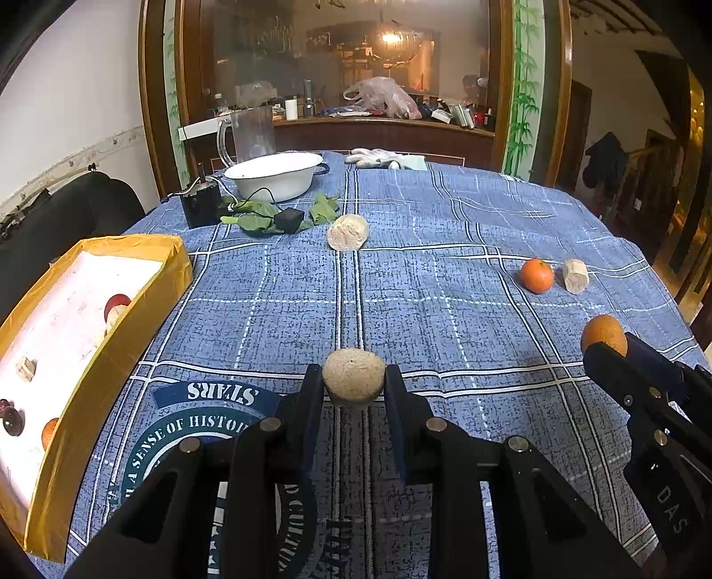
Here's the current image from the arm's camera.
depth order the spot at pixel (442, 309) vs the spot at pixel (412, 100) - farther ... spot at pixel (412, 100)
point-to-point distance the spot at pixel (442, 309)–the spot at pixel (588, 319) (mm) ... 161
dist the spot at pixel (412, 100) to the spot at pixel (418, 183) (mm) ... 558
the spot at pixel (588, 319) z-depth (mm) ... 194
